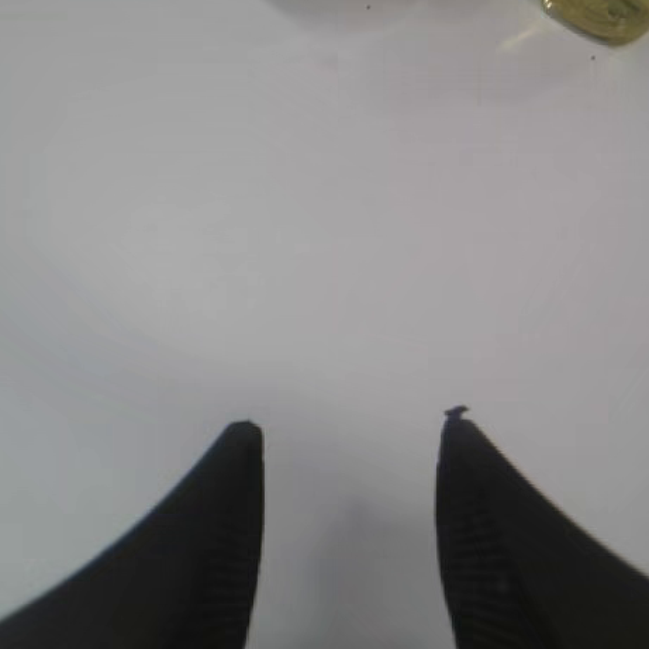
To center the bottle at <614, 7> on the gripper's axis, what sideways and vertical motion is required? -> 128 mm to the right, then 78 mm up
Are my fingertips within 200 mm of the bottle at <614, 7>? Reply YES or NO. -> NO
